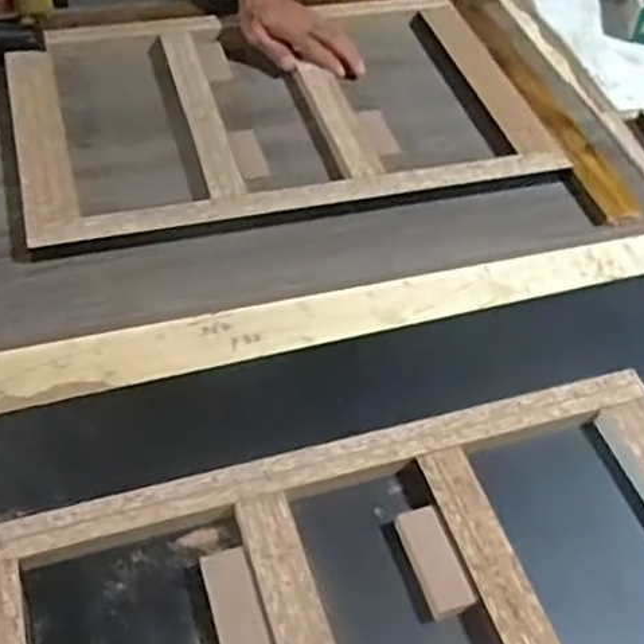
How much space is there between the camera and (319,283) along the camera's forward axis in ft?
2.713

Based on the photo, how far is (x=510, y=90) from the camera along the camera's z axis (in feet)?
3.224

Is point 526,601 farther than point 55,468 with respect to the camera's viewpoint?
No

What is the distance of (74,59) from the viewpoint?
3.221 feet

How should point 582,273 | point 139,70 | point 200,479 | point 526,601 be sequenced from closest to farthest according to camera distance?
point 526,601 → point 200,479 → point 582,273 → point 139,70

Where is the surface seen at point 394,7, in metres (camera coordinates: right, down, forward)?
(0.099, -0.425, 1.124)

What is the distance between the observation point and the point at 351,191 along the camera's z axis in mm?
842

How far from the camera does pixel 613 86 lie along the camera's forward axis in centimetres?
107.9

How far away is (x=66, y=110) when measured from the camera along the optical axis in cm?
92.7

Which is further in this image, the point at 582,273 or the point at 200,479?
the point at 582,273

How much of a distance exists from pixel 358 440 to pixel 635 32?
792mm

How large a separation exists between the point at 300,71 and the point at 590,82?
0.387 m

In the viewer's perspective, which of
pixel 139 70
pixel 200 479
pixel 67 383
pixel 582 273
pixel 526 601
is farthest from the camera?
pixel 139 70

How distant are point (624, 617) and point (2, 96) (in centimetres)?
84.5

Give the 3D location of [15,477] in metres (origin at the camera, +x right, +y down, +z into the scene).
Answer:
(-0.244, 0.124, 0.639)

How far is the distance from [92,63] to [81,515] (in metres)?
0.608

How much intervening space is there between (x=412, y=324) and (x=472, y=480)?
197mm

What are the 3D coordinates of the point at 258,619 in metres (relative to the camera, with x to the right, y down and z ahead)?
(-0.043, 0.203, 0.541)

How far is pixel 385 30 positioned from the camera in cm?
113.8

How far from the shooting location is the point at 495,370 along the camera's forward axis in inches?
29.64

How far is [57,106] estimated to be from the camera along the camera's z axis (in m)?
0.912

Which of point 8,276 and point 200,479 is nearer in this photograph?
point 200,479

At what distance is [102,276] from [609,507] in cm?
50.0
